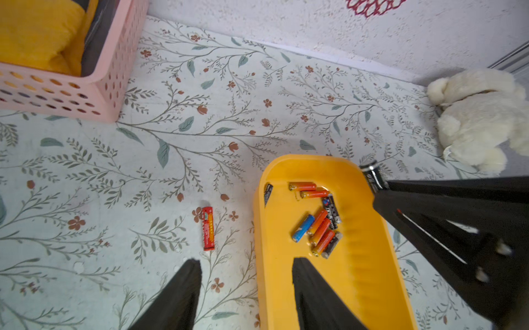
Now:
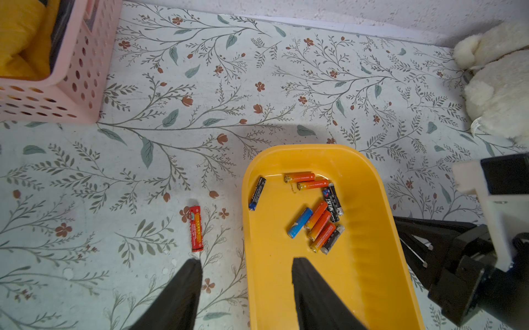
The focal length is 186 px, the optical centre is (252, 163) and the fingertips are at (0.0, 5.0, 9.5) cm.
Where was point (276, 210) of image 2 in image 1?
[281, 215]
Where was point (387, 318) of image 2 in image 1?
[383, 317]
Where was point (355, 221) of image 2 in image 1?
[352, 229]
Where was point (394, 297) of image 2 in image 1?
[389, 297]
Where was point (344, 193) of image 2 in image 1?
[342, 203]
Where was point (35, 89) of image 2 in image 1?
[73, 85]
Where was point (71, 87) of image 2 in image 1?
[104, 86]
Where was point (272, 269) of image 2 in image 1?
[277, 270]
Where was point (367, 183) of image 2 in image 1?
[363, 195]
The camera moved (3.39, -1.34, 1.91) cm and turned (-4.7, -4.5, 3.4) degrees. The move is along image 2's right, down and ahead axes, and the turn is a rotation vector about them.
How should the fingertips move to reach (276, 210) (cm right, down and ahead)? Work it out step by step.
Match in image 1: (281, 215)
Lens distortion: small
Corrected for the turn = (281, 215) rotated by (4.7, 4.5, -3.4) degrees = (298, 197)
Disparity in x = 298 - 276 = 22 px
Pixels from centre = 298 - 252 = 46 px
Depth = (focal length * move right - pixels from centre * move ahead) / disparity = (186 * 3.39 - 46 * 1.91) / 22 = (630.54 - 87.86) / 22 = 542.68 / 22 = 24.7 cm
Right of the camera: about 3.2 cm
Down from the camera: about 6.0 cm
From the fingertips = (right, down, depth) - fingertips = (3.2, 6.0, 24.7) - (0.0, 5.0, 9.5) = (3.2, 1.0, 15.2) cm
Is that point where the fingertips would close? no
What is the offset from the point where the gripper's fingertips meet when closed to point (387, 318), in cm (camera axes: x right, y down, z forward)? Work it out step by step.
Match in image 1: (383, 317)
Lens distortion: small
Corrected for the turn = (383, 317) rotated by (4.7, 4.5, -3.4) degrees = (406, 293)
Disparity in y = 293 - 318 = -25 px
Pixels from centre = 293 - 163 = 130 px
Depth = (focal length * move down - pixels from centre * move ahead) / disparity = (186 * (-1.34) - 130 * 1.91) / (-25) = (-249.24 - 248.3) / (-25) = -497.54 / (-25) = 19.9 cm
Right of the camera: about 14.6 cm
Down from the camera: about 15.6 cm
From the fingertips = (right, down, depth) - fingertips = (14.6, 15.6, 19.9) - (0.0, 5.0, 9.5) = (14.6, 10.6, 10.4) cm
Is that point where the fingertips would close? no
